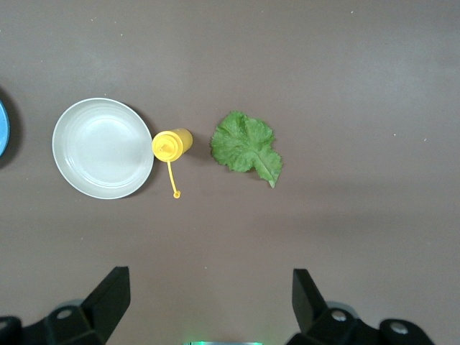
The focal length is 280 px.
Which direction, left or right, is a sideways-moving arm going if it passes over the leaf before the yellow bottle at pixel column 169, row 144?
Left

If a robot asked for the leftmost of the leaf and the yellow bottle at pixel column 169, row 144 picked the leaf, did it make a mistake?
Yes

